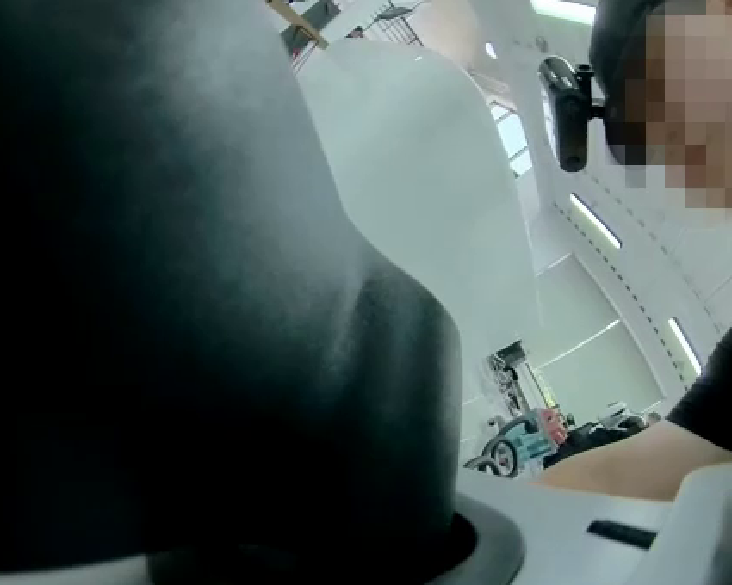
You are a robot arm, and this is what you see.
Q: Out of the point at 398,253 and the point at 410,88, which is closer in?
[1] the point at 398,253 [2] the point at 410,88
A: [2] the point at 410,88
Q: Out of the point at 469,160 and the point at 569,403, which is closer in?
[1] the point at 469,160 [2] the point at 569,403
A: [1] the point at 469,160
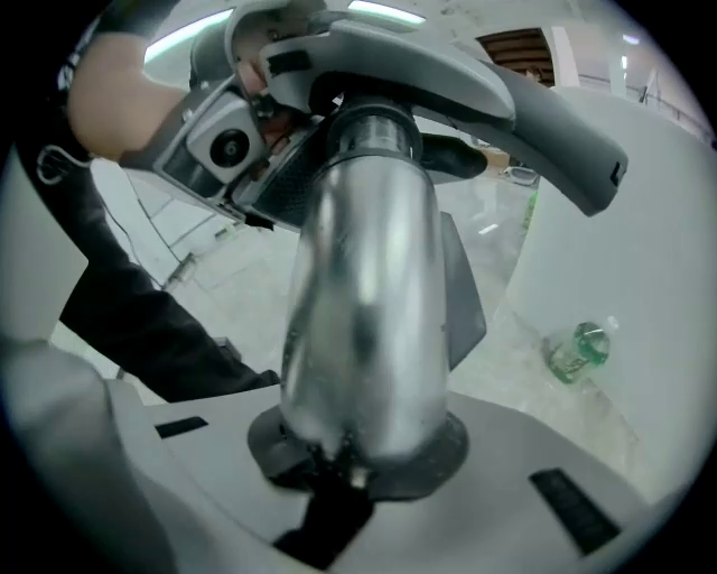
Q: Out of the point at 483,243 and the point at 379,390, which is closer in?
[1] the point at 379,390 [2] the point at 483,243
A: [1] the point at 379,390
Q: Out of the point at 494,221 and the point at 508,250, which is closer in?
[1] the point at 494,221 [2] the point at 508,250
A: [2] the point at 508,250
